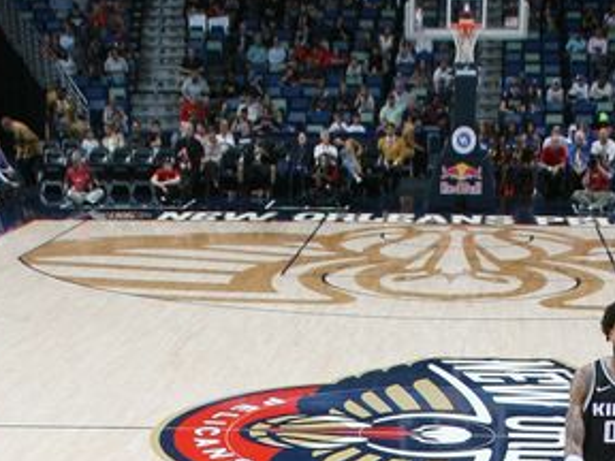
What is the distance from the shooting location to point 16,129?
2023 centimetres

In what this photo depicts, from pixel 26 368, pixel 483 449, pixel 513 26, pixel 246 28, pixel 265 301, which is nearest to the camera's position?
pixel 483 449

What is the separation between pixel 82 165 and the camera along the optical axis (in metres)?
18.2

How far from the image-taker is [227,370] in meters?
9.81

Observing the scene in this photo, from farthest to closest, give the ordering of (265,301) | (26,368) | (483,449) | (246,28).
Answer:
(246,28) > (265,301) > (26,368) > (483,449)

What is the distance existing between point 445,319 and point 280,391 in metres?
2.77

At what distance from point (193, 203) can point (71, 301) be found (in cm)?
624

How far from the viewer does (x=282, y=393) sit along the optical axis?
9.15 m

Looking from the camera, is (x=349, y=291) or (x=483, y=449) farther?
(x=349, y=291)

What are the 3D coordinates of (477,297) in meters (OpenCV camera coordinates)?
(1.83, 0.72, 12.26)

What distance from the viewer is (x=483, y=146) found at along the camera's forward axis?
17580mm

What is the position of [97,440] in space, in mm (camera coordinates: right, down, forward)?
(-1464, 1467, 8244)

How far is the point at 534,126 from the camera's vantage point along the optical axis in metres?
20.7

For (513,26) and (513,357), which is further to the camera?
(513,26)

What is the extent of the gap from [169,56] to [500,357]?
16802mm

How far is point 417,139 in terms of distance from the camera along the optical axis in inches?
790

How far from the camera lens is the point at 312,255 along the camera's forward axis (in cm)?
1455

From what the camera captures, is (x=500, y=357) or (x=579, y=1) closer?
(x=500, y=357)

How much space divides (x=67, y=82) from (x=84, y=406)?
15.0 meters

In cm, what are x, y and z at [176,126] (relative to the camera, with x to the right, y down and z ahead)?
(-263, -210, 2321)

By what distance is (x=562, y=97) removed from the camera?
70.4ft

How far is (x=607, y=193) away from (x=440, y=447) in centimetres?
1068

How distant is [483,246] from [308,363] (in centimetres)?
565
